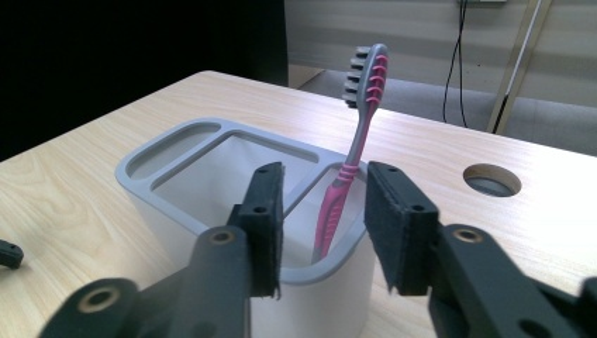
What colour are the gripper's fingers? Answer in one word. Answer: Black
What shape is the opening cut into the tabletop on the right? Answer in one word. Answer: Round
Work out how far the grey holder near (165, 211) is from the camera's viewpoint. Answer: 5.8 in
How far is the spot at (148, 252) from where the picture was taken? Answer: 10.7 in
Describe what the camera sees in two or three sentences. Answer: A pink and grey toothbrush stands in a white holder with a grey rim, which sits on a light wood table. Two dark gripper fingers reach in from the bottom of the view, in front of the holder. Behind the table are a pale wall with dark cables and a black area on the left.
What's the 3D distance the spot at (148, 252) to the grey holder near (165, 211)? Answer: 6.0 in
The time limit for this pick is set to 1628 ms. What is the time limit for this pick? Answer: 1628 ms
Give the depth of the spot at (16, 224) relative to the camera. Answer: 12.7 in
